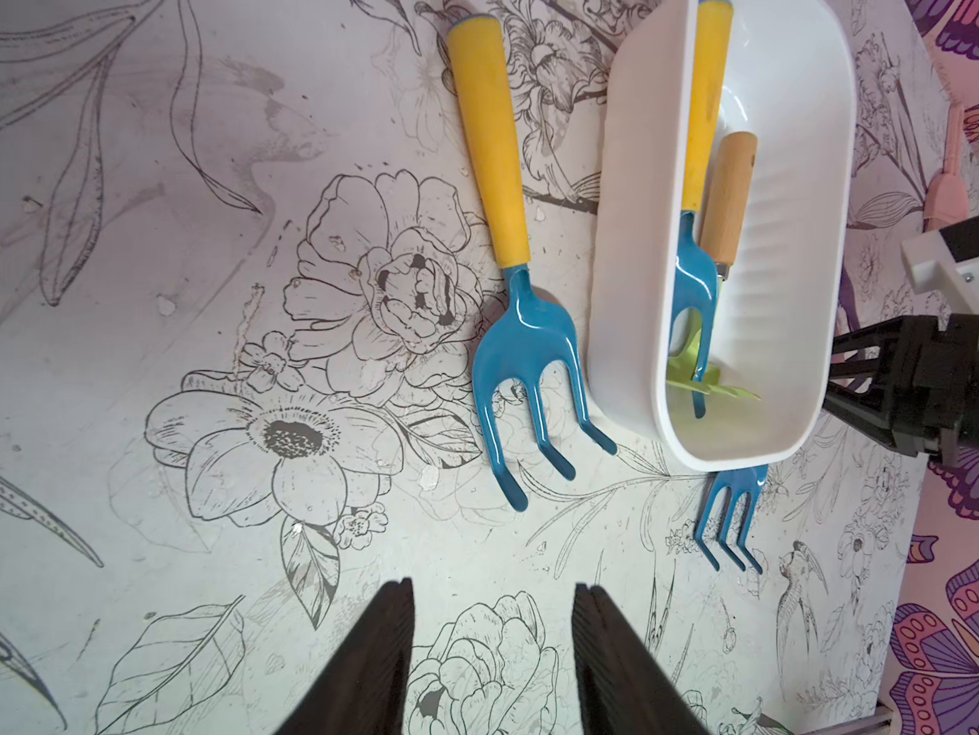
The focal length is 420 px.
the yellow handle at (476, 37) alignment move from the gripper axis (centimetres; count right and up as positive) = (-0.8, 12.6)
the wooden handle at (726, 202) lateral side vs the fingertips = right
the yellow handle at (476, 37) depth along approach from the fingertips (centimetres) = 16.3
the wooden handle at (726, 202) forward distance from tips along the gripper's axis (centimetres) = 23.3
